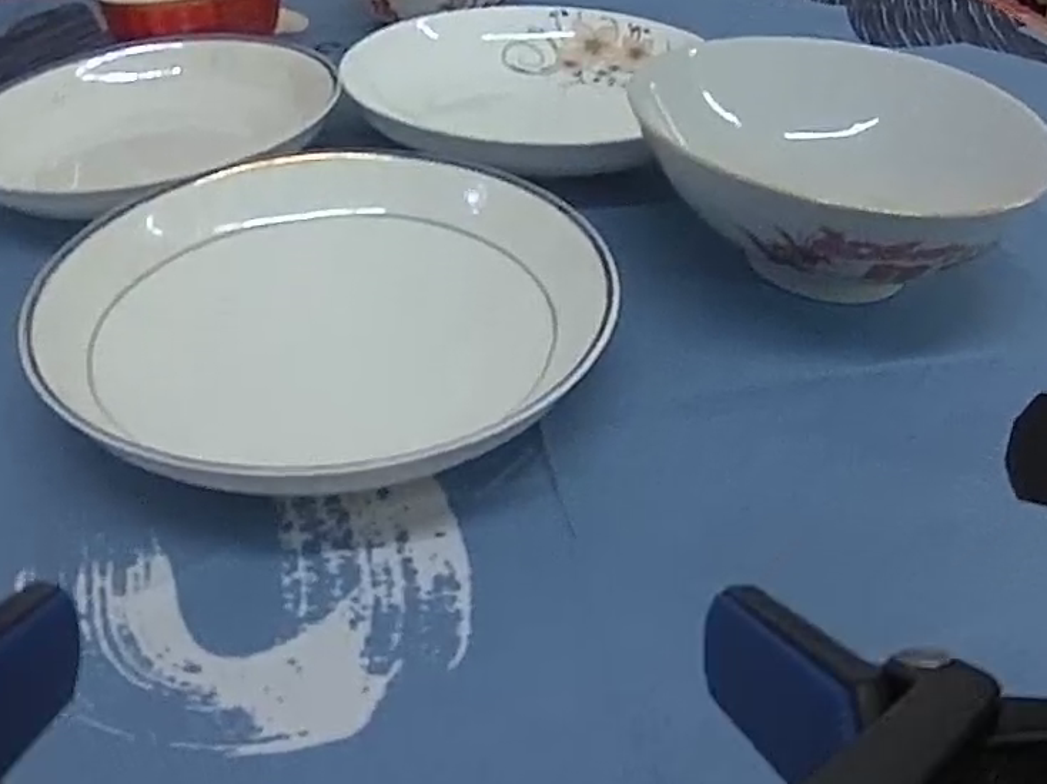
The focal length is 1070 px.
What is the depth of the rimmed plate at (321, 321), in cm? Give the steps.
True size ≈ 17.1 cm
Opposite edges: (20, 335), (618, 312)
Size in pixels = sqrt((618 - 20)^2 + (335 - 312)^2) = 598 px
Distance = focal length * true size / size in pixels = 1070 * 17.1 / 598 = 30.6 cm
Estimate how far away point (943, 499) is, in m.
0.263
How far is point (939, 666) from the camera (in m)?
0.091
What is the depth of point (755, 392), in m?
0.307
